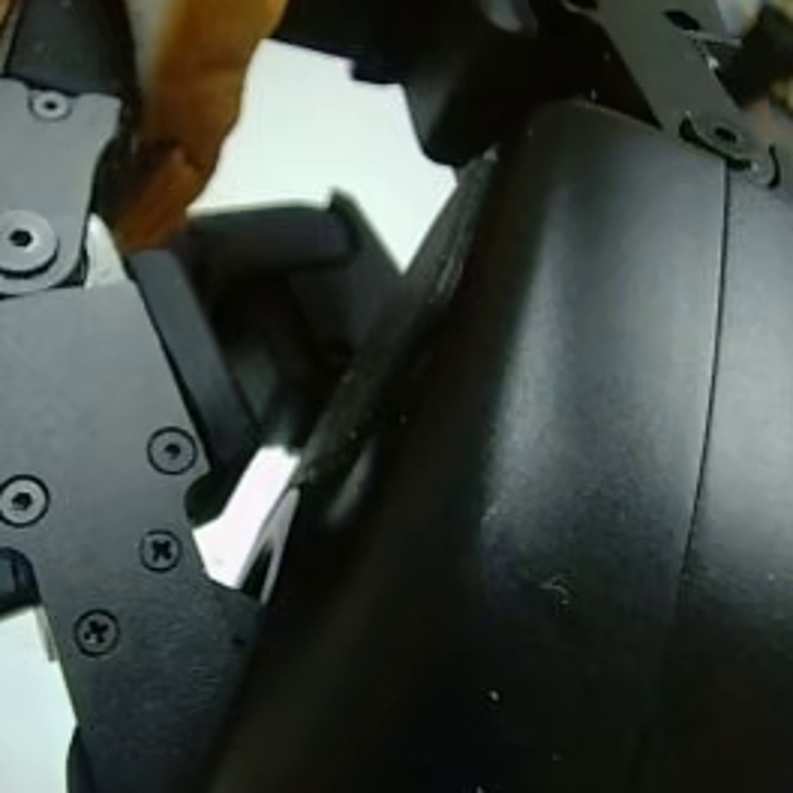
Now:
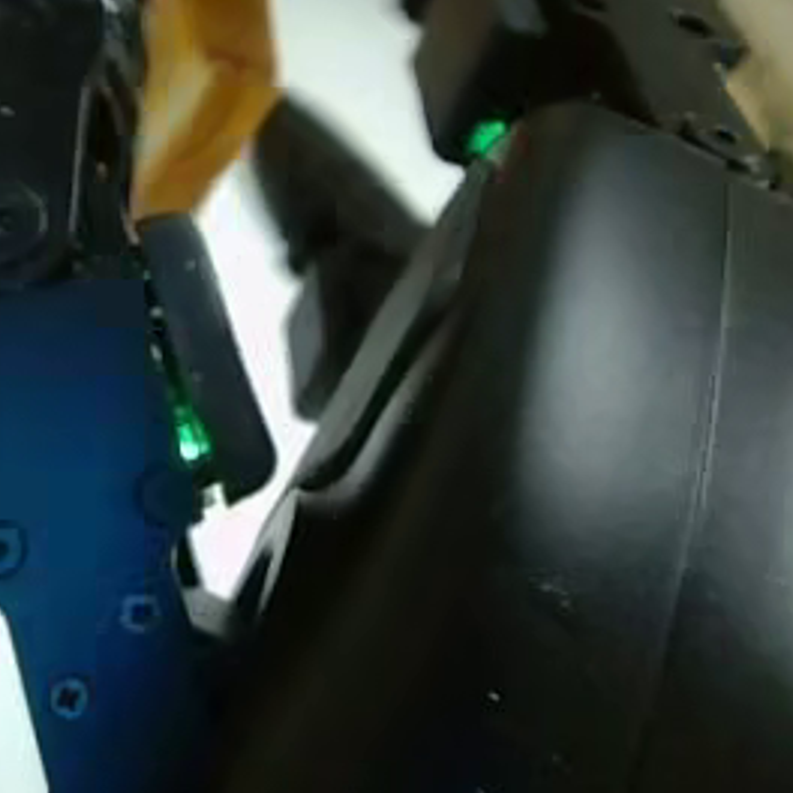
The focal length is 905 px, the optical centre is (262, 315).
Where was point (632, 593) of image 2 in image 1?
on the gripper
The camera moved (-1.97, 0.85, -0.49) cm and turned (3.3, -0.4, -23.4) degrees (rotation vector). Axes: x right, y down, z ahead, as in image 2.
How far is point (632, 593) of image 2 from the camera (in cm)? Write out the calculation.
In image 1: it moves with the camera, so can't triangulate
Estimated depth ≈ 6.0 cm
